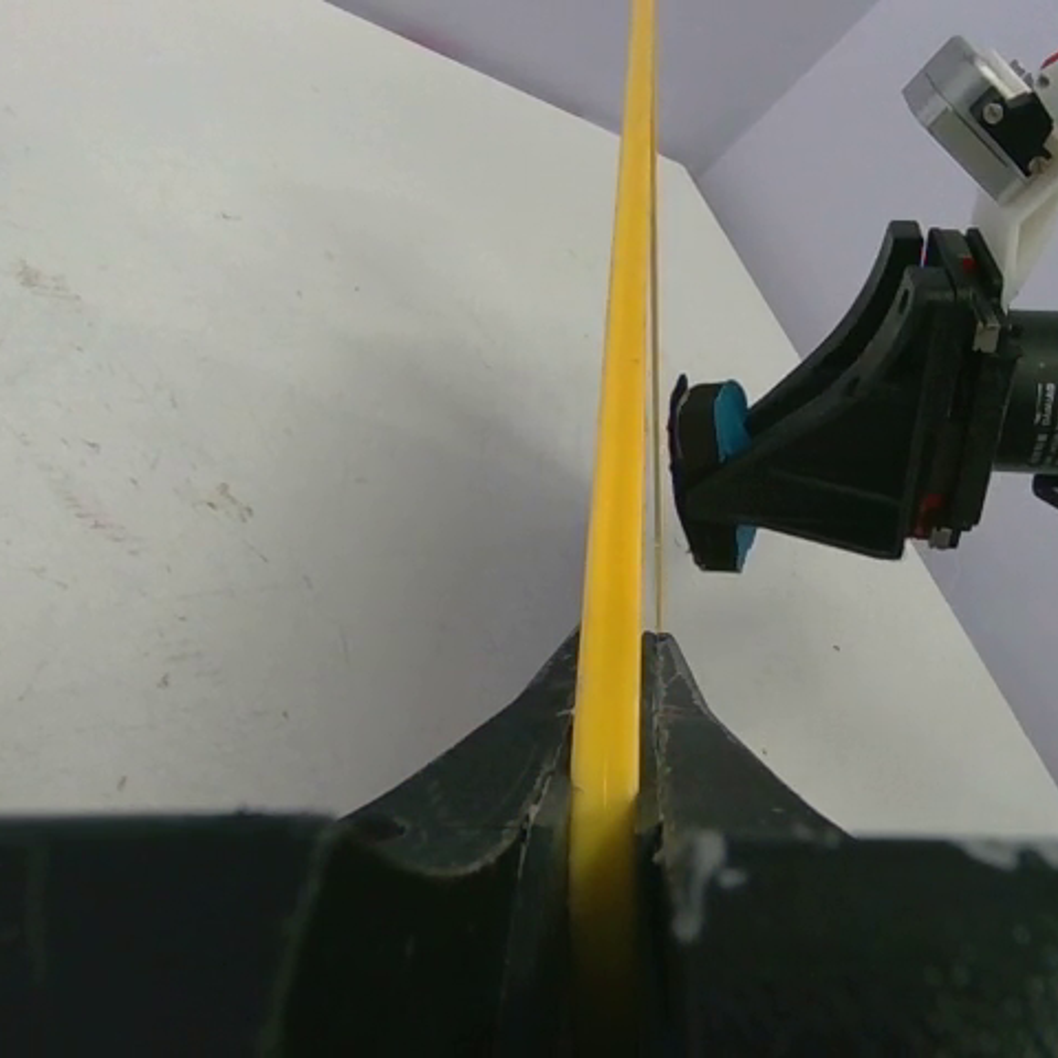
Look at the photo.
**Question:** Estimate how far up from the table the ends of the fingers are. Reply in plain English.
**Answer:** The drop is 178 mm.

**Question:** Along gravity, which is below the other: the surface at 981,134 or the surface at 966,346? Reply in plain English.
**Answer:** It's the surface at 966,346.

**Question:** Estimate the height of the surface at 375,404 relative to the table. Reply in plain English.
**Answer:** Its height is 0 mm.

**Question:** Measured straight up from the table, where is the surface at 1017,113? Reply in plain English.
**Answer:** It's 261 mm up.

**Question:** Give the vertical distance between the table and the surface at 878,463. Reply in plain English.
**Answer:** Its height is 164 mm.

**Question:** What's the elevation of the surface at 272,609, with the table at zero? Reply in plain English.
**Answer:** Its height is 0 mm.

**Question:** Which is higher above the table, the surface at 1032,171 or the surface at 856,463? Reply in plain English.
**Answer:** It's the surface at 1032,171.

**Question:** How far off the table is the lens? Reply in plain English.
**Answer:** The camera is at 268 mm.

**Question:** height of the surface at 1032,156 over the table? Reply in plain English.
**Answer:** It's 257 mm up.

